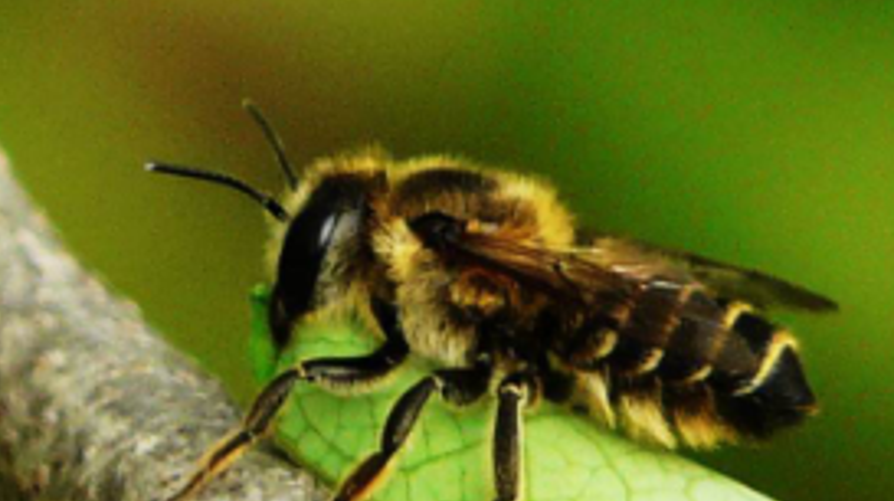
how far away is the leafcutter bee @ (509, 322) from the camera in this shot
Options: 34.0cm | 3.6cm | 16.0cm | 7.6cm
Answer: 7.6cm
